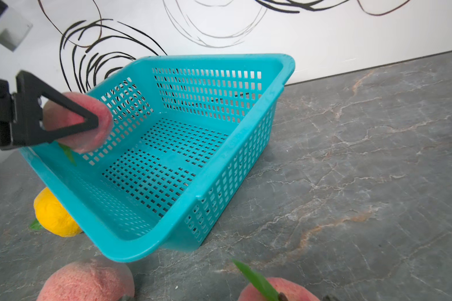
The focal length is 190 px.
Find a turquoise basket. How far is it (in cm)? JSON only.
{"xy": [146, 193], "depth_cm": 30.5}
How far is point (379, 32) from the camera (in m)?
0.346
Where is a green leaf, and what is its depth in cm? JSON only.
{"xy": [256, 278], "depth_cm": 12.3}
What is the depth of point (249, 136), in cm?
16.8
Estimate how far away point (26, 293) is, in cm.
25.4
